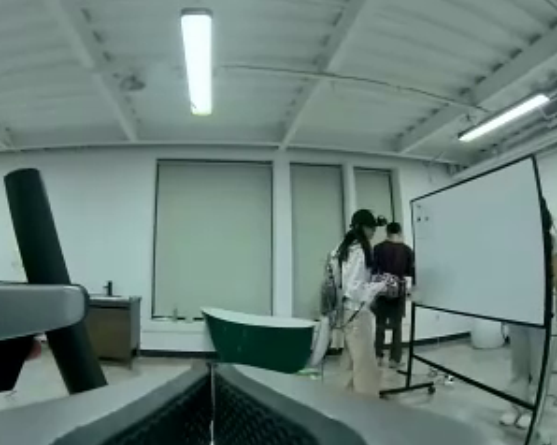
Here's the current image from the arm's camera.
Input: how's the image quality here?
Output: it's a bit soft and low-res, with a cool greenish tint and wide-angle distortion.
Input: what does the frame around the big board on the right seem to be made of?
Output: it looks like black metal.
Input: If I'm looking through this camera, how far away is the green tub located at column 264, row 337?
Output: The green tub located at column 264, row 337 sits about 2.9 meters away.
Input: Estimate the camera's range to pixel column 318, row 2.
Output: Roughly 2.0 meters from the viewpoint.
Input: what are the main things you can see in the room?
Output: people, a whiteboard, a bathtub, covered windows, a cabinet, ceiling lights
